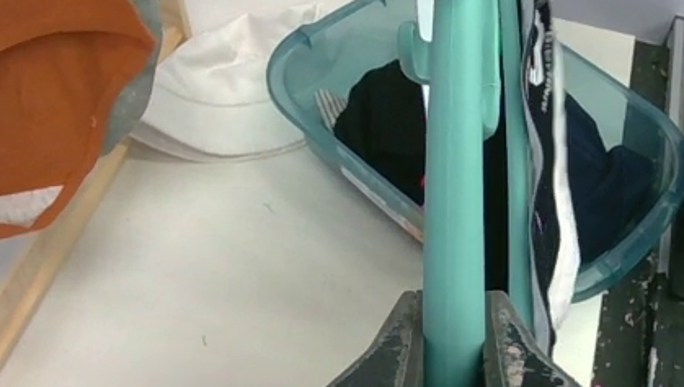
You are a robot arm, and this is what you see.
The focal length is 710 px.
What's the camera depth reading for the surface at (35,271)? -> approx. 623 mm
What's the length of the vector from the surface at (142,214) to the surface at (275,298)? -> approx. 149 mm
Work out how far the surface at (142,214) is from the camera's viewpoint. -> approx. 662 mm
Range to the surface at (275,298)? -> approx. 602 mm
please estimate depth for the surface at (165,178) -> approx. 686 mm
